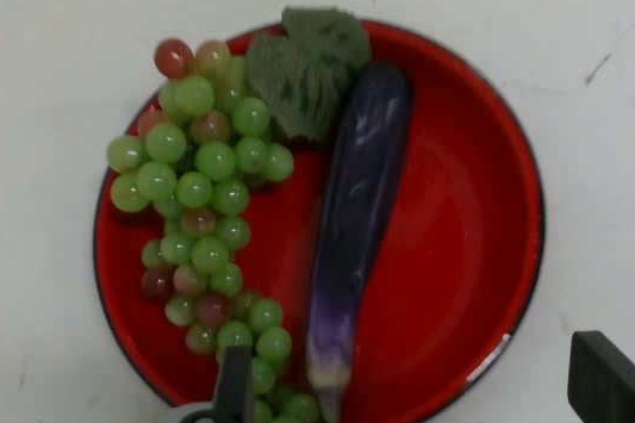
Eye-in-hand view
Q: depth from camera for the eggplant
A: about 38.5 cm
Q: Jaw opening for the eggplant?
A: about 3.4 cm
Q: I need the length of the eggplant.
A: about 18.7 cm
